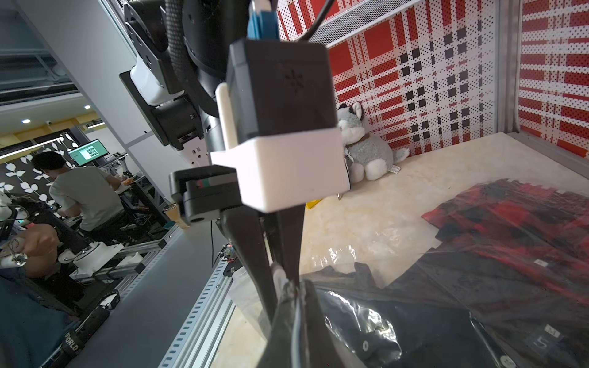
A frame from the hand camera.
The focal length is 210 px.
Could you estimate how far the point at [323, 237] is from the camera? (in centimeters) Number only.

53.9

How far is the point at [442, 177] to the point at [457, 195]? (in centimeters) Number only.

9.4

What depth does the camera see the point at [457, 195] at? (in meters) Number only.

0.458

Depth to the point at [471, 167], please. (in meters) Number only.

0.527

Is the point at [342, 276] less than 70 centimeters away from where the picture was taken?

Yes

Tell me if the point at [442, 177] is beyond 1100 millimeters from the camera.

No

